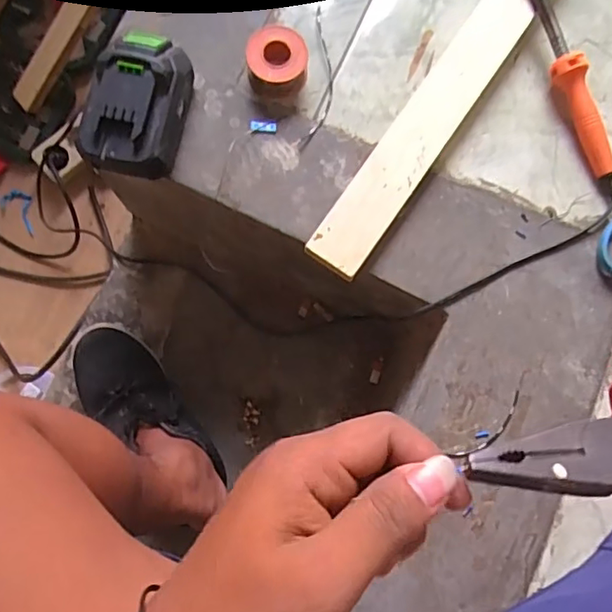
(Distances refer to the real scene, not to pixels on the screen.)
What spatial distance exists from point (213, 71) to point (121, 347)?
1.091ft

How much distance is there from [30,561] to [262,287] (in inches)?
19.75

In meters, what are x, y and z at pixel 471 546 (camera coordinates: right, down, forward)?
(0.137, 0.198, 0.458)

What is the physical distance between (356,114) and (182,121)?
0.541 feet

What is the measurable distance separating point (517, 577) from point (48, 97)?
0.907 metres

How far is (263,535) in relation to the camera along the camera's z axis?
0.604 feet

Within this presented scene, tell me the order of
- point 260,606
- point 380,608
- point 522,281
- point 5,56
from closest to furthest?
point 260,606
point 380,608
point 522,281
point 5,56

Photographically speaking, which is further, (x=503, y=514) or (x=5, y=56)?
(x=5, y=56)

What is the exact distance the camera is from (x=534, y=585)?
45.6cm

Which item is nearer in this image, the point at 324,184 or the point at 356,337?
the point at 324,184

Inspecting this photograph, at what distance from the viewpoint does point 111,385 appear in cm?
66.2

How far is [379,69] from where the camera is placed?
0.542 metres

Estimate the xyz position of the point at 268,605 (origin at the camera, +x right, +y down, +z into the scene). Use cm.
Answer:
(-1.2, 9.3, 17.2)

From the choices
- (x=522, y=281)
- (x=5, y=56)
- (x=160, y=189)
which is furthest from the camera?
(x=5, y=56)

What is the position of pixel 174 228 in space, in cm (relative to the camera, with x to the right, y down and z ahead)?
(-17.3, -10.2, 73.0)

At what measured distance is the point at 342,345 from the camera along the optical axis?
719mm

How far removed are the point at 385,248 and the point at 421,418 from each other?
0.153 meters

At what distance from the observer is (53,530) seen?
26.9 centimetres

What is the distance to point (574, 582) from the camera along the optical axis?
15.69 inches

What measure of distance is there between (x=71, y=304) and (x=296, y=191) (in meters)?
0.511

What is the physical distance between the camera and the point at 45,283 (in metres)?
0.858

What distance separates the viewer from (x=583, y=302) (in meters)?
0.496
